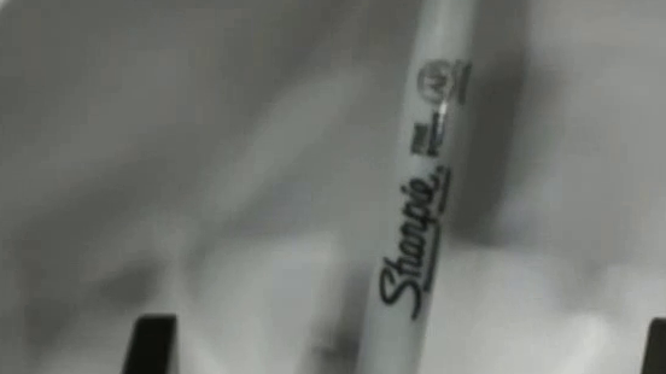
Tell me the distance from the viewpoint to the black pen near [415, 239]. [mm]
Answer:
161 millimetres
Say the depth of pixel [536, 80]. [mm]
Answer:
172 millimetres
Quick one: depth of pixel [451, 5]? [mm]
Answer:
152 millimetres
Estimate the distance from the camera to pixel [461, 351]. [mm]
Answer:
190 millimetres
